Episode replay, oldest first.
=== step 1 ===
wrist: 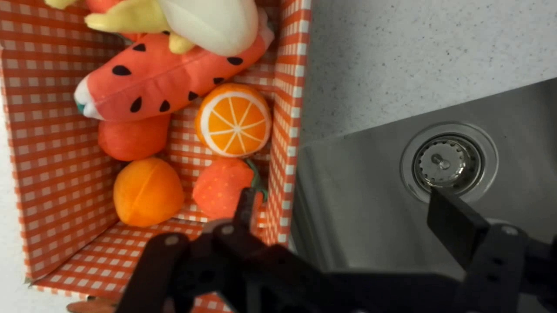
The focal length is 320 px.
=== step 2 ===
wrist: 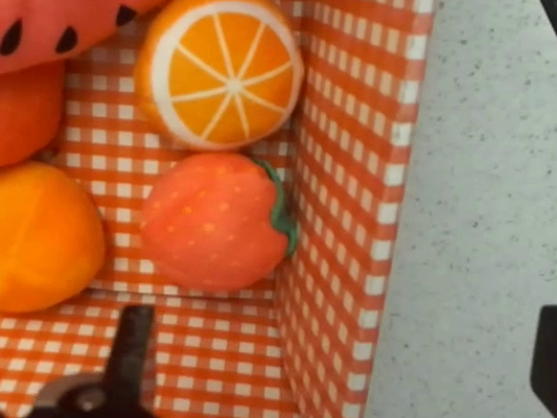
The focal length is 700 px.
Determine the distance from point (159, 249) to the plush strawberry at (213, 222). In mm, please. 24mm
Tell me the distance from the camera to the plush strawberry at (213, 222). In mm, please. 240mm
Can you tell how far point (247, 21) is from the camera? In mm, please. 222mm
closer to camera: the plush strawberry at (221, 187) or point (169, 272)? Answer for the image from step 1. Point (169, 272)
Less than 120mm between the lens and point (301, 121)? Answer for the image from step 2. No
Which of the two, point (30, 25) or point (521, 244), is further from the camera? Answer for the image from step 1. Point (30, 25)
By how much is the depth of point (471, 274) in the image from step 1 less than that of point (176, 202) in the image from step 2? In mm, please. 156mm
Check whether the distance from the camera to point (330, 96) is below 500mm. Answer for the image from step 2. Yes
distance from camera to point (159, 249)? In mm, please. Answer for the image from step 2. 248mm
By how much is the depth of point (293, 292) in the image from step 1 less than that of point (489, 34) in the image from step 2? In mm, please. 188mm
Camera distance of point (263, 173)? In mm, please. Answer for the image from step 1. 261mm
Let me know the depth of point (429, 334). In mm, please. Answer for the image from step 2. 311mm
